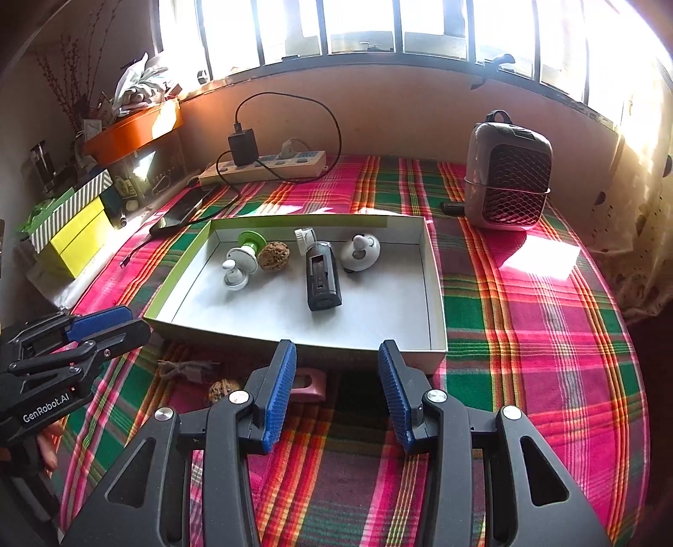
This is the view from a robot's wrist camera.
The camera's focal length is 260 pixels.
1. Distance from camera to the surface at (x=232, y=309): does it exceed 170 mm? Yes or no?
Yes.
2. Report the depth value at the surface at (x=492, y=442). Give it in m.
0.061 m, roughly.
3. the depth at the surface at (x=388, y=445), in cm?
Estimated at 13.8 cm.
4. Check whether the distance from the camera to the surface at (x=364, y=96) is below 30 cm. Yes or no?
No.
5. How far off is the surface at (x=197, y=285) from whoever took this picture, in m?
Estimated at 0.251 m.
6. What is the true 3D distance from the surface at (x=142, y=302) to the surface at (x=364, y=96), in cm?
Just about 49.7 cm.
